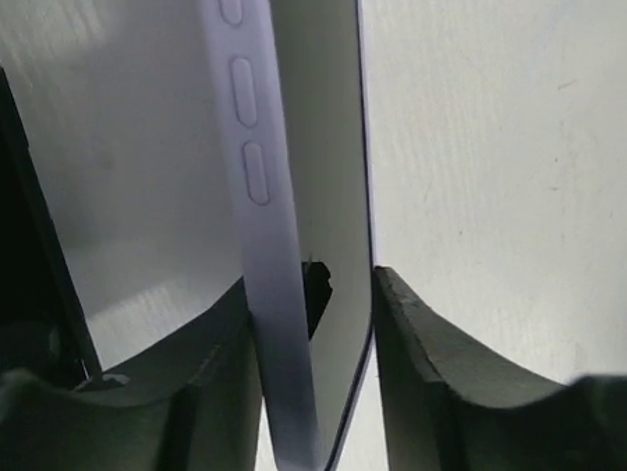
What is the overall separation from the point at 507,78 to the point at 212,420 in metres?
0.16

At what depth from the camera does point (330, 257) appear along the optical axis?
124 millimetres

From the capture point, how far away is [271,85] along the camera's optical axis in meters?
0.09

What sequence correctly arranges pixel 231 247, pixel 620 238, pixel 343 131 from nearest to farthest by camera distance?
pixel 343 131
pixel 231 247
pixel 620 238

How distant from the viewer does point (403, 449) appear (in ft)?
0.32

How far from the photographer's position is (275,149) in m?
0.09

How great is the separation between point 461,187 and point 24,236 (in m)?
0.14

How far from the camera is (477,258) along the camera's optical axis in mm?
218

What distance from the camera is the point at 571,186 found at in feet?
0.76

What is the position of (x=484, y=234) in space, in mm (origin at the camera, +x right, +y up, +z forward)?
(68, 0, 216)

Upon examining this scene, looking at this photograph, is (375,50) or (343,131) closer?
(343,131)

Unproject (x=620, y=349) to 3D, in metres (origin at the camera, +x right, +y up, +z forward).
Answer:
(0.175, -0.065, 0.307)

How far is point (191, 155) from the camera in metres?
0.15

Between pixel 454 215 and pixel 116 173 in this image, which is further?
pixel 454 215

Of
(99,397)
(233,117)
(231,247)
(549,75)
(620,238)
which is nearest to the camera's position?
(99,397)

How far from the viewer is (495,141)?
0.657 feet

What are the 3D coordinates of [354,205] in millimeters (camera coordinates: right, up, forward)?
(11, 8, 151)

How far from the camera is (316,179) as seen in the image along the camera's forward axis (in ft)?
0.37

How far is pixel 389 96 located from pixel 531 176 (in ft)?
0.27

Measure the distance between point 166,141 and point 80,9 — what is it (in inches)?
1.43

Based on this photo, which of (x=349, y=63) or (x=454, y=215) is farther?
(x=454, y=215)

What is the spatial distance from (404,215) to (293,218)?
0.327ft

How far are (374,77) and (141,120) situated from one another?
70mm
